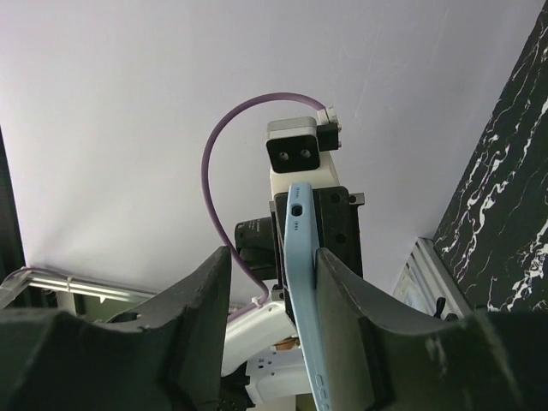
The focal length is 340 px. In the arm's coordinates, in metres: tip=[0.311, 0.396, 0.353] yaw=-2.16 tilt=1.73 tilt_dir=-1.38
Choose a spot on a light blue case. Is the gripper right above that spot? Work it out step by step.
Light blue case: pixel (301, 243)
Where the gripper would land: (289, 256)
Offset right in the image ≈ 0.006 m
Offset up in the image ≈ -0.001 m
Image right, in the arm's axes = (cos(yaw), sin(yaw)) = (cos(-2.16), sin(-2.16)) = (-0.556, -0.831)
Image up, in the arm's axes = (-sin(yaw), cos(yaw)) = (0.831, -0.556)
Move = offset right × image right + offset up × image up = 0.006 × (-0.556, -0.831) + (-0.001) × (0.831, -0.556) = (-0.004, -0.004) m
Target = tip + move = (0.311, 0.396) + (-0.004, -0.004) = (0.307, 0.392) m
Length of the move = √((-0.004)² + (-0.004)²) = 0.006 m
Lined up (within 0.02 m)? 0.006 < 0.02, so yes
